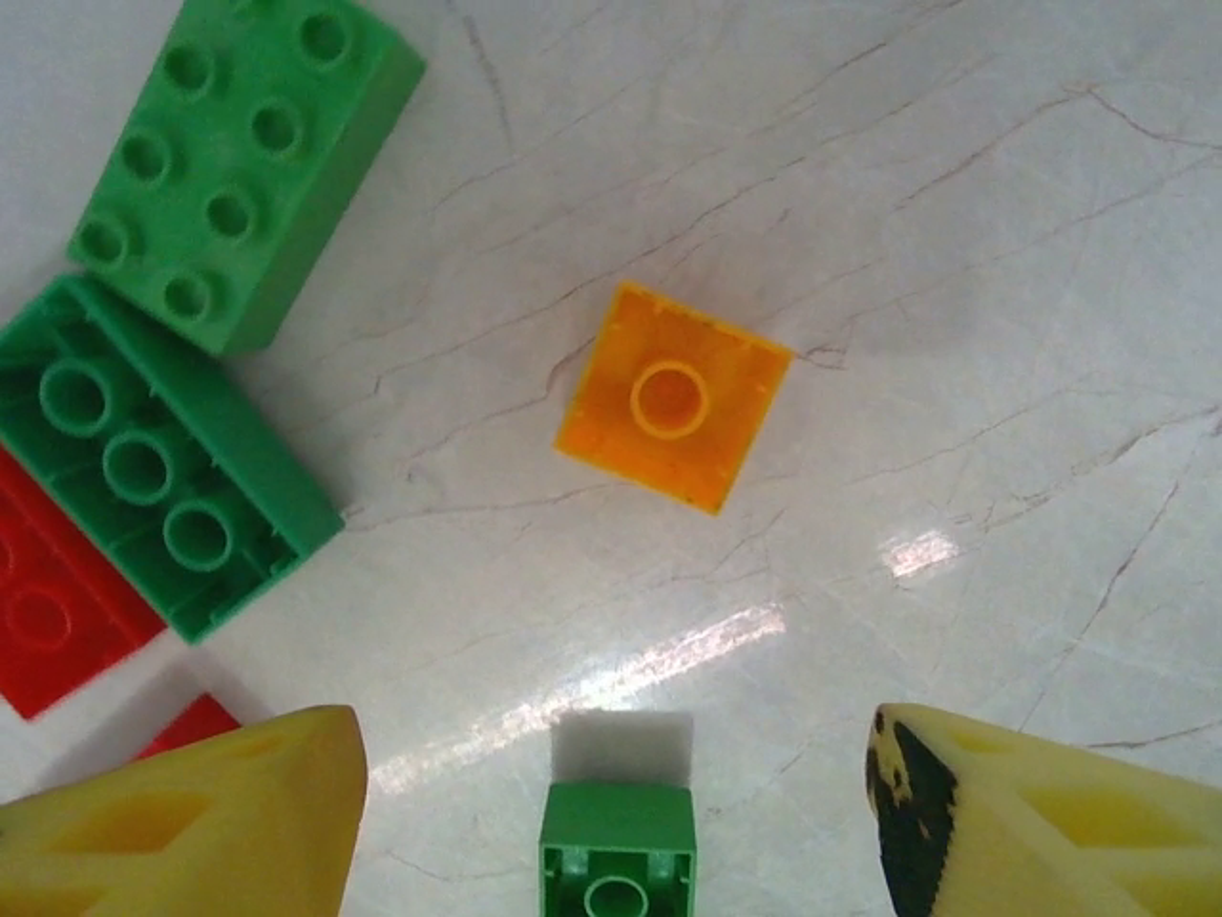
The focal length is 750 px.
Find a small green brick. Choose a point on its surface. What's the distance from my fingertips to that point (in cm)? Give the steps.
Where the fingertips would meet: at (614, 744), depth ≈ 9.3 cm
Small green brick: at (615, 854), depth ≈ 15.6 cm
Ahead = object depth − fingertip depth = 15.6 − 9.3 = 6.3 cm
Right of the fingertips ≈ 0.1 cm
Down from the fingertips ≈ 4.7 cm
Distance = √(ahead² + right² + down²) = √(6.3² + 0.1² + 4.7²) = 7.9 cm
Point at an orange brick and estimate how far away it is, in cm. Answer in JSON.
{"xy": [673, 396], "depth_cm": 13.3}
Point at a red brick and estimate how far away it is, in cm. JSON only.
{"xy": [60, 612], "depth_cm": 14.5}
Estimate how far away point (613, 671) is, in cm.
16.4
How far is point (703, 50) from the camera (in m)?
0.135
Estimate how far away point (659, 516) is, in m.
0.155
